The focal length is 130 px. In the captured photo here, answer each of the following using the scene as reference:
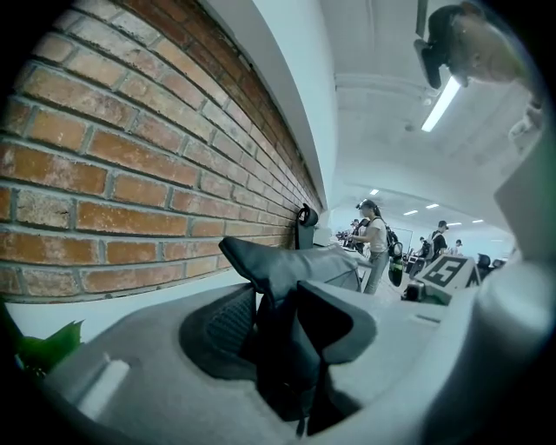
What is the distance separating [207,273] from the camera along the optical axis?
40.4 cm

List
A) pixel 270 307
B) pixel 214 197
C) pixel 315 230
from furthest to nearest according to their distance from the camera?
1. pixel 315 230
2. pixel 214 197
3. pixel 270 307

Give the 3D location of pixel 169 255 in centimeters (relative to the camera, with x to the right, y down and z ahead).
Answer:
(-28.6, 9.0, 27.4)

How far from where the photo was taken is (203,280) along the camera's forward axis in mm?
384

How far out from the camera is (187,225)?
30.5cm

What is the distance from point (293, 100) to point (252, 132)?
0.672 feet

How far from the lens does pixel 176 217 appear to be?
0.273 metres

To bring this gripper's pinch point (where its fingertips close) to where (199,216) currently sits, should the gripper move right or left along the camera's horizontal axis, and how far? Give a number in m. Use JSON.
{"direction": "left", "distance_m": 0.235}

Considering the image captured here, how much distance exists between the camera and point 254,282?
94mm

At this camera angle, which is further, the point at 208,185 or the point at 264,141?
the point at 264,141

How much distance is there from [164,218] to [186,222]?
0.199 feet

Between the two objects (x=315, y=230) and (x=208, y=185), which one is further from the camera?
(x=315, y=230)

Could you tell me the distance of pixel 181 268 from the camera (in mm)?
312

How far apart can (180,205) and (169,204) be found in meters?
0.027

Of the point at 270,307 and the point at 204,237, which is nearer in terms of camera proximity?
the point at 270,307

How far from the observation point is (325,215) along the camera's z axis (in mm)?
2567

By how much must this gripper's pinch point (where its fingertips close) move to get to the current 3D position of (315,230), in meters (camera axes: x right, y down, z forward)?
(0.431, 0.078, 1.491)

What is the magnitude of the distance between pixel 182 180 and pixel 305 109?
50.0 cm

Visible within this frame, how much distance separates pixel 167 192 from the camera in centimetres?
23.7

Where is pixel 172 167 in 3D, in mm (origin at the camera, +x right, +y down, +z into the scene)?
(-239, -117, 230)

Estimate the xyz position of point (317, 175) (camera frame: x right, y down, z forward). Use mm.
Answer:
(296, -362, 1000)

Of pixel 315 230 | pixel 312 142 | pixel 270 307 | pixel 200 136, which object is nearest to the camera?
pixel 270 307

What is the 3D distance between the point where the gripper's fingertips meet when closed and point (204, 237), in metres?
0.354

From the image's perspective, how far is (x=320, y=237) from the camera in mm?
1582

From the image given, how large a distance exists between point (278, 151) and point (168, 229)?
0.545m

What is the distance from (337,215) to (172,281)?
337.3 cm
